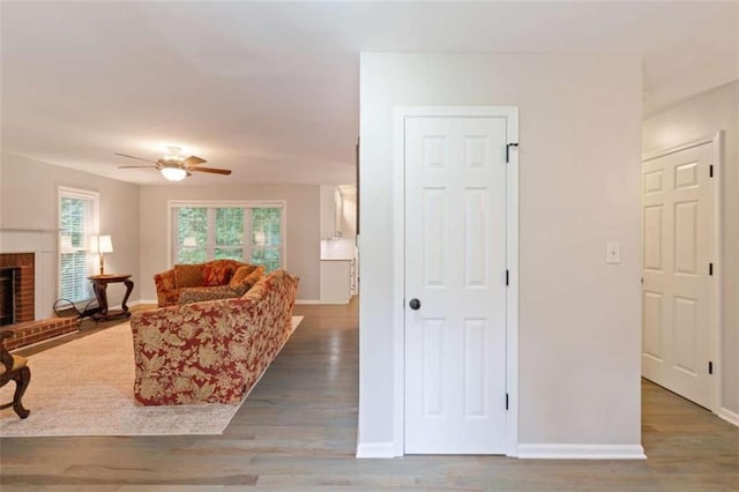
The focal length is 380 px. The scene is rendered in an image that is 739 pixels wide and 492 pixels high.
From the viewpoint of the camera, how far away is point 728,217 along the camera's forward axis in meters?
2.84

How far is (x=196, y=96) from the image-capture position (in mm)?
3039

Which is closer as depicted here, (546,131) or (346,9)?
(346,9)

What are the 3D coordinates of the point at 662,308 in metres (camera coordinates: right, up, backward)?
(2.60, -0.56, -3.37)

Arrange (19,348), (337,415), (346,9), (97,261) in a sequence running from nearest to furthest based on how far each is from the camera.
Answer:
(346,9) → (337,415) → (19,348) → (97,261)

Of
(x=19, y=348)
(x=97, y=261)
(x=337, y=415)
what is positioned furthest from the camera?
(x=97, y=261)

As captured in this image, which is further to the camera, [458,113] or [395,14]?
[458,113]

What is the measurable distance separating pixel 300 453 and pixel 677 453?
2.32 metres

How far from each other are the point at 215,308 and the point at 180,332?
31 cm

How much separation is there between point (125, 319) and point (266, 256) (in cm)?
266

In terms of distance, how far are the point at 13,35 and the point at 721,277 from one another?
4.92 m

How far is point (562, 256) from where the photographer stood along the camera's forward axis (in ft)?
7.70

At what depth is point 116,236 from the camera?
7.04 metres

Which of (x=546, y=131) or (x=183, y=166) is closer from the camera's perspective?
(x=546, y=131)

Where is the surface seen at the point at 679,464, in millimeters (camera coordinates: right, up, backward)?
(1816, -1281, -2221)

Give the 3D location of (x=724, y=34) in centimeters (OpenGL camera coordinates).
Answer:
(199, 119, -212)

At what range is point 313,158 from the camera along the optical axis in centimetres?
530

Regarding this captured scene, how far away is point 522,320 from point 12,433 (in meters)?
3.47

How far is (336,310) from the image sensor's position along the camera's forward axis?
7039 millimetres

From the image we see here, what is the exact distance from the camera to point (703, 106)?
9.78 ft

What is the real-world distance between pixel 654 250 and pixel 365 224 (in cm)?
286

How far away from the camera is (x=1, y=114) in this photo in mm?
3457

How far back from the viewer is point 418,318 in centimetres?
234
